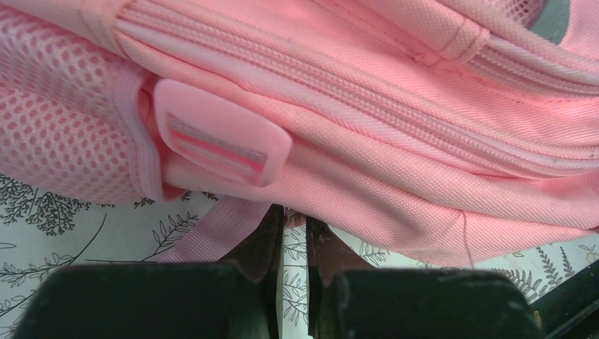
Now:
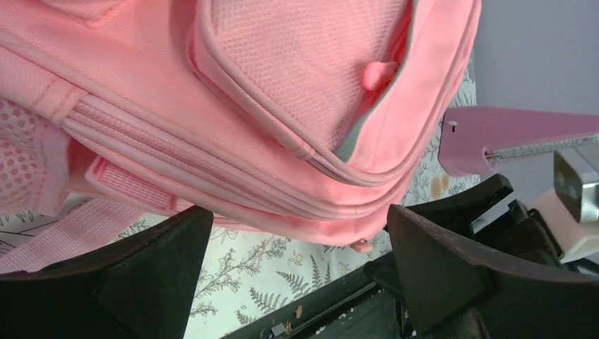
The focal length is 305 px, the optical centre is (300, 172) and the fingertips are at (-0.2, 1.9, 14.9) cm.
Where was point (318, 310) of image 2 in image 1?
[564, 315]
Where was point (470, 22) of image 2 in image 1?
out of view
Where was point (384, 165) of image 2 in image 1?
out of view
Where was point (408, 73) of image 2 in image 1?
out of view
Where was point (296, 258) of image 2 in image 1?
[513, 249]
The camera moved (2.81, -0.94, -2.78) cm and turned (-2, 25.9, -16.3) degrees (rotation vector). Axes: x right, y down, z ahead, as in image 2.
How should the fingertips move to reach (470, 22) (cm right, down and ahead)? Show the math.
In image 1: out of view, so can't triangulate
Depth ≈ 21.4 cm
Right of the camera ≈ 12.0 cm
Down from the camera ≈ -10.7 cm
From the fingertips = (right, down, depth) − fingertips = (12.0, -10.7, 21.4) − (-0.2, 1.9, 14.9) = (12.2, -12.6, 6.5) cm
Between the fingers? no
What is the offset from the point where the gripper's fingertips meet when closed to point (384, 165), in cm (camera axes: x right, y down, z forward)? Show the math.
In image 1: out of view, so can't triangulate
Depth ≈ 17.0 cm
Right of the camera = (x − centre x) × depth / focal length = (384 − 300) × 17.0 / 305 = 4.7 cm
Down from the camera = (y − centre y) × depth / focal length = (165 − 172) × 17.0 / 305 = -0.4 cm
From the fingertips = (right, down, depth) − fingertips = (4.7, -0.4, 17.0) − (-0.2, 1.9, 14.9) = (4.9, -2.3, 2.1) cm
Between the fingers? no
